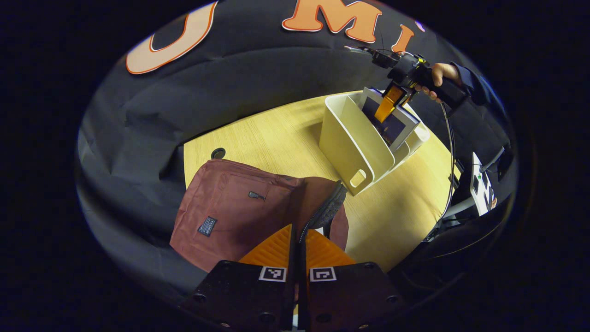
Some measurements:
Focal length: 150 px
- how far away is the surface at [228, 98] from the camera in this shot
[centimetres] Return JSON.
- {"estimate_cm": 40.4}
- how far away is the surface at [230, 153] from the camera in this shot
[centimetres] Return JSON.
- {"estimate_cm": 47.9}
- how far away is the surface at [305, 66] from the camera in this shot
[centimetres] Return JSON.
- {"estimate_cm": 40.0}
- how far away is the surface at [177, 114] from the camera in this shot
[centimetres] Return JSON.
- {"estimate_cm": 33.7}
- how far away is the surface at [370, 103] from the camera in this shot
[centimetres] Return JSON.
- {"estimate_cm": 32.5}
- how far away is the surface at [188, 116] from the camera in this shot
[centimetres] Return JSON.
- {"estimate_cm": 37.7}
